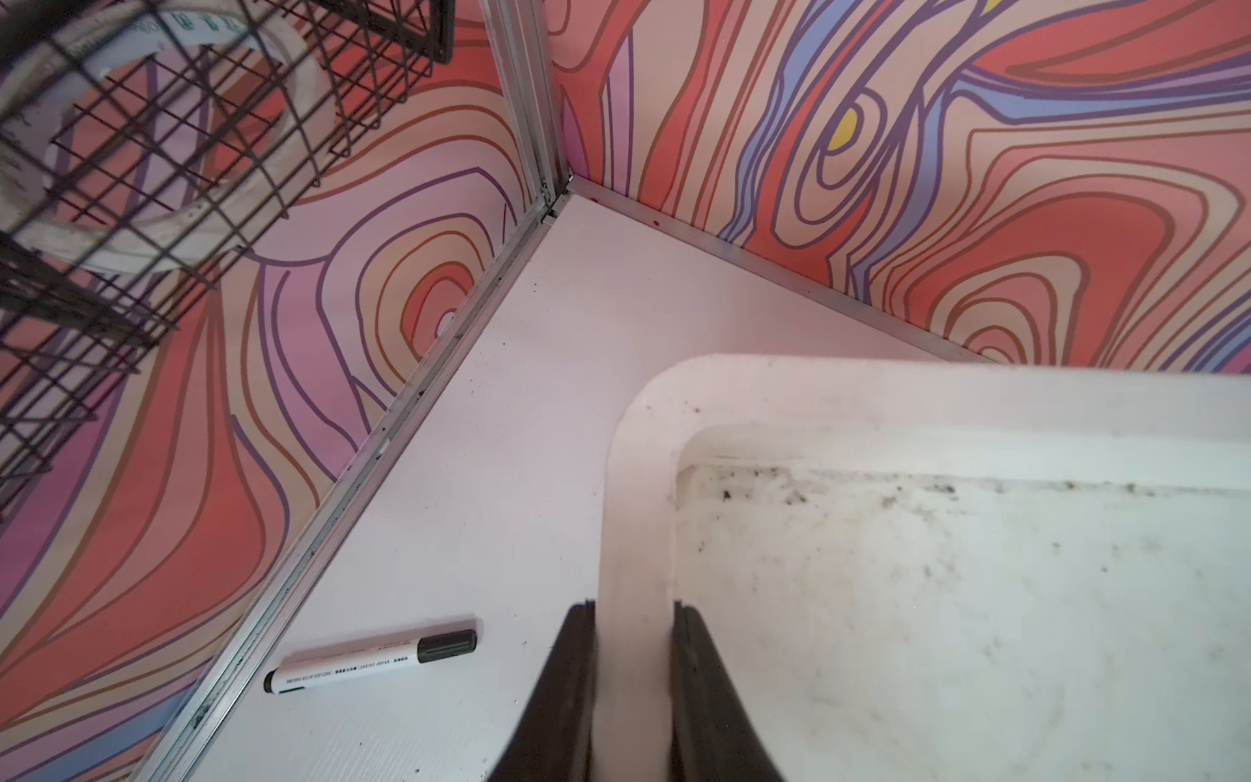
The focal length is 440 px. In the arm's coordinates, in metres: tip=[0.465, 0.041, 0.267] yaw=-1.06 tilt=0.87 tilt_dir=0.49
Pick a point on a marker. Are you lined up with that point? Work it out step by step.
Marker: at (301, 674)
Going straight down, the gripper lands at: (622, 595)
Offset right in the picture ≈ -0.223 m
Offset up in the picture ≈ -0.047 m
Picture right, in the arm's axes = (cos(yaw), sin(yaw)) = (cos(-1.06), sin(-1.06)) = (0.489, -0.872)
Picture up, in the arm's axes = (-sin(yaw), cos(yaw)) = (0.872, 0.489)
Move = offset right · picture right + offset up · picture up = -0.223 · (0.489, -0.872) + (-0.047) · (0.872, 0.489) = (-0.150, 0.171) m
Goal = tip + move = (0.465, 0.041) + (-0.150, 0.171) = (0.315, 0.212) m
Length of the move = √((-0.150)² + 0.171²) = 0.227 m
Lined up (within 0.02 m)? 0.227 ≥ 0.02, so no
